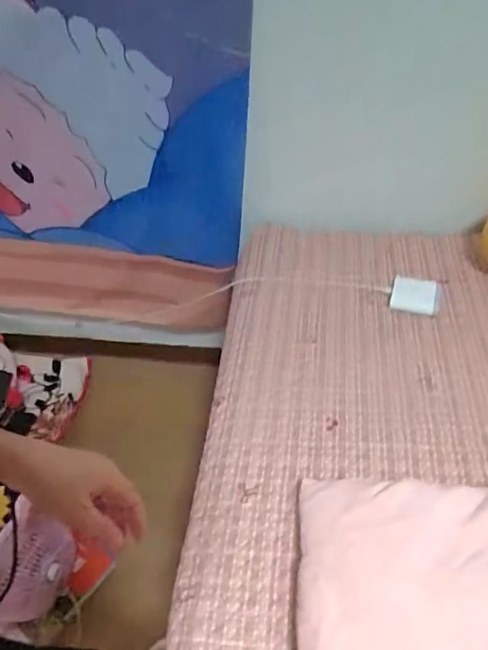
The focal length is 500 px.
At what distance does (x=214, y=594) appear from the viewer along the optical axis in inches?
25.94

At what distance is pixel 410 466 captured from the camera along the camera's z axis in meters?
0.768

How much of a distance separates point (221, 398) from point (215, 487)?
166 mm

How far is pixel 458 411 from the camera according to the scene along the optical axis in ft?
2.755

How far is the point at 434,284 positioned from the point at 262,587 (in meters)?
0.682

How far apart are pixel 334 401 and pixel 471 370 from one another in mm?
260

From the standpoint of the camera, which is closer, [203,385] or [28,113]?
[28,113]

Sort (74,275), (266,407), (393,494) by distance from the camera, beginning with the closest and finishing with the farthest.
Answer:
(393,494) < (266,407) < (74,275)

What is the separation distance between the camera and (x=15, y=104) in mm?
1019

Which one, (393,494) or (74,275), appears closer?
(393,494)

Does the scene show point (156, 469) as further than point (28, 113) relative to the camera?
Yes

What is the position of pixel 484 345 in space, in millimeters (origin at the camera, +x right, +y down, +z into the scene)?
(459, 38, 959)

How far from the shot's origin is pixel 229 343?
1.001 meters

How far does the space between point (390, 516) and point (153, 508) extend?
0.995m

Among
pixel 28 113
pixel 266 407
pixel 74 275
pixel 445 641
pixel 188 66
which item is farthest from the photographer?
pixel 74 275

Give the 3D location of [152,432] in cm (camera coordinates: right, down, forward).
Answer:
(-29.1, 34.1, 159.6)

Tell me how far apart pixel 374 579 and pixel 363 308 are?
1.962 feet

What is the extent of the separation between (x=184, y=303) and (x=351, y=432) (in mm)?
660

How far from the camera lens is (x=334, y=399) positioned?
87.7 cm

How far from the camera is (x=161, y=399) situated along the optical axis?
1658 millimetres

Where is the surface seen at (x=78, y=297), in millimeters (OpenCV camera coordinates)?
(-464, -77, 1403)

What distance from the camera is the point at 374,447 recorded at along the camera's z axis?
0.800 m

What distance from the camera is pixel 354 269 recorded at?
112.0cm
